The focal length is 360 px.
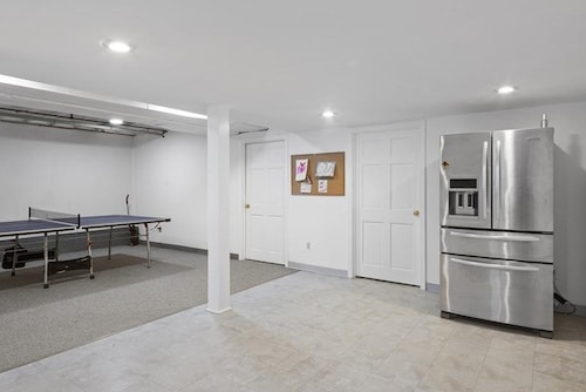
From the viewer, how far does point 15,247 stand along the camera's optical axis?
18.0ft

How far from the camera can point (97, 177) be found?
7.90 metres

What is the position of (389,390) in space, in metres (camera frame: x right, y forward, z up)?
(0.65, 2.44, -1.30)

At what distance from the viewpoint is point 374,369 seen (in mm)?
2720

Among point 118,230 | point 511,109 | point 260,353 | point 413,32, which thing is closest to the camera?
point 413,32

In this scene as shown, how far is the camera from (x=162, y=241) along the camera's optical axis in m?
8.00

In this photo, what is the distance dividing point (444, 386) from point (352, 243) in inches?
117

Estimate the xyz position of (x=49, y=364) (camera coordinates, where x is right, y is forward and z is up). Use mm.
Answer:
(-1865, 2836, -1290)

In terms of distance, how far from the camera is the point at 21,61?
260 cm

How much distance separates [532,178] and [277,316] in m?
2.79

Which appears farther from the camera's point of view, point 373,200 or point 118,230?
point 118,230

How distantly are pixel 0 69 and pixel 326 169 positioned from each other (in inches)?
155

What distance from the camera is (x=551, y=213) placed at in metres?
3.23

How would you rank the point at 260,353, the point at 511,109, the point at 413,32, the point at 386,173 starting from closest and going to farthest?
the point at 413,32, the point at 260,353, the point at 511,109, the point at 386,173

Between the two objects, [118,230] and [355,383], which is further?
[118,230]

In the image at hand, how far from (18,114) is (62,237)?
2.62m

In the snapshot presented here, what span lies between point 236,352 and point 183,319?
99cm

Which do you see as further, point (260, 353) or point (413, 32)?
point (260, 353)

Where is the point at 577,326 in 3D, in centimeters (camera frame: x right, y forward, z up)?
(276, 350, -127)

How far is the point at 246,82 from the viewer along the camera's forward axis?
3.17 m

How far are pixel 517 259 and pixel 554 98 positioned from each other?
5.54ft

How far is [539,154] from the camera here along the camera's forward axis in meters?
3.25

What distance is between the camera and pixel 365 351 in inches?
118
